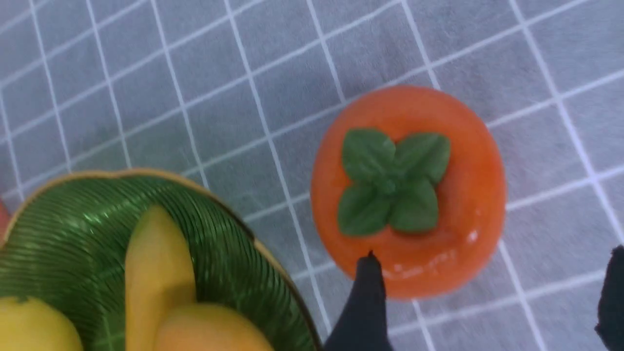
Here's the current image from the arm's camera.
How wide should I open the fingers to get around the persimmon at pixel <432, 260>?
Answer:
around 0.084 m
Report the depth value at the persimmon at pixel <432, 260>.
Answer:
around 0.180 m
